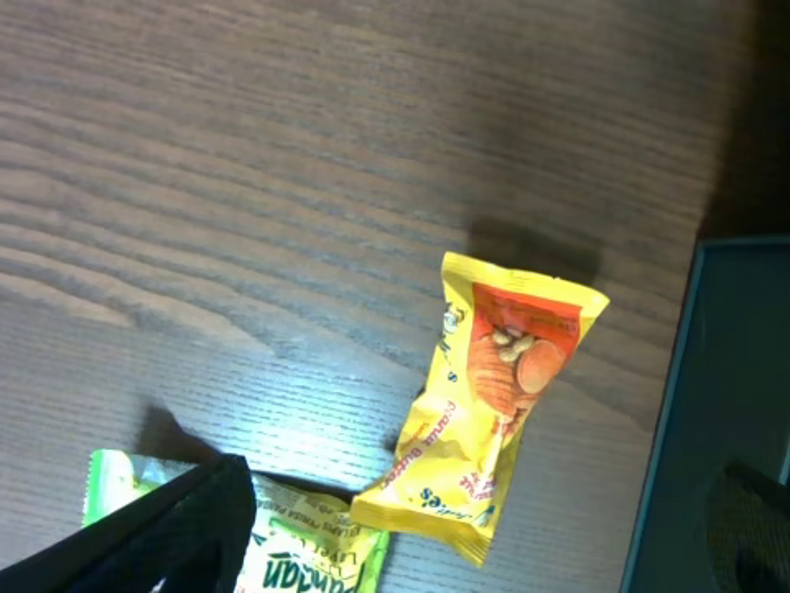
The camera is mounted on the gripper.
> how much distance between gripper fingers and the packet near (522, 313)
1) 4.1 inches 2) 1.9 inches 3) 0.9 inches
1) 4.1 inches
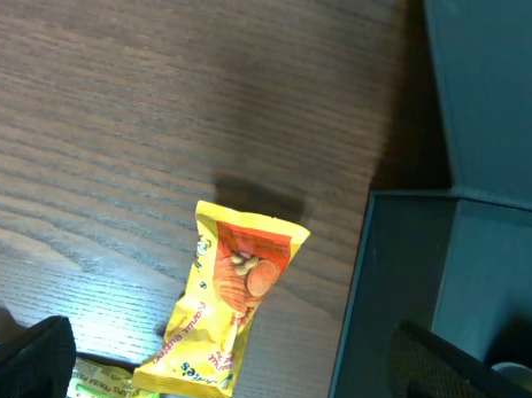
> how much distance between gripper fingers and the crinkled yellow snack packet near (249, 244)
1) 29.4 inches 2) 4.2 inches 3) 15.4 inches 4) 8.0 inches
2) 4.2 inches
